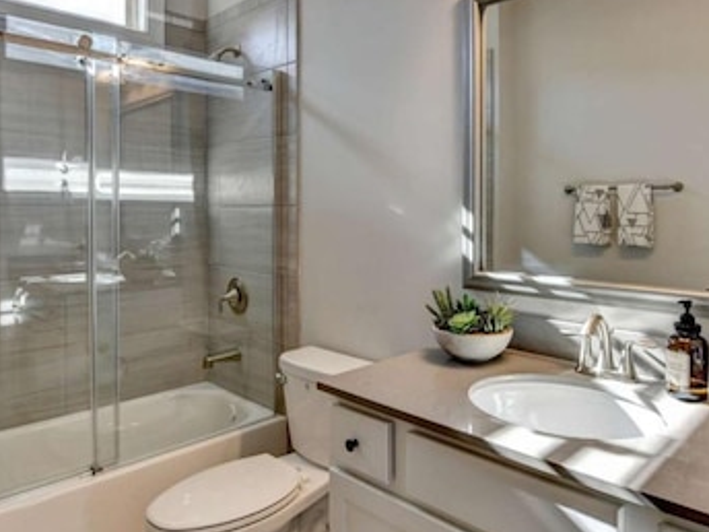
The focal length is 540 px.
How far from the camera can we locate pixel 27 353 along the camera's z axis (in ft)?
8.49

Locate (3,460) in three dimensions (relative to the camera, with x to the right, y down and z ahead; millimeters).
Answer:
(-1336, 734, 2461)

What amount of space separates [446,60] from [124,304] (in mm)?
1813

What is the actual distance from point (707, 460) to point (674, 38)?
36.6 inches

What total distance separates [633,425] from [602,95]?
2.65 ft

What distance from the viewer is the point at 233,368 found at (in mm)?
2740

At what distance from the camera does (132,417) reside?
8.34 feet

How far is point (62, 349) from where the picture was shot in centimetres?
263

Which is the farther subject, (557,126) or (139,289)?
(139,289)

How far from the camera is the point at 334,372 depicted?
6.60 ft

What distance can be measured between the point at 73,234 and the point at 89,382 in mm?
638

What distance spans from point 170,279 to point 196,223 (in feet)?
0.95

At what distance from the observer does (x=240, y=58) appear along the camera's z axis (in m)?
2.65

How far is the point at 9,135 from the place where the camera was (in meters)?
2.47

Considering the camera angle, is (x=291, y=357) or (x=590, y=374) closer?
(x=590, y=374)

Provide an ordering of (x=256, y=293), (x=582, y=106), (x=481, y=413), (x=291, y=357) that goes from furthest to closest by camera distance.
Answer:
(x=256, y=293), (x=291, y=357), (x=582, y=106), (x=481, y=413)

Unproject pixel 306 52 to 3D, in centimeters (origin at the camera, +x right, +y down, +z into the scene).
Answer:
(-20, -91, 226)

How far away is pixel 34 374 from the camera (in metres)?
2.60

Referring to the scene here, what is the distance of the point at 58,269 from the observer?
2.59 meters

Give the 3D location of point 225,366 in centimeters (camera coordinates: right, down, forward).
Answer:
(-58, 45, 277)

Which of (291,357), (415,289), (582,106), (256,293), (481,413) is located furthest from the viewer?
(256,293)

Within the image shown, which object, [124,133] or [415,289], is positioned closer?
[415,289]

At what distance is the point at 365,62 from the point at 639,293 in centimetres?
128
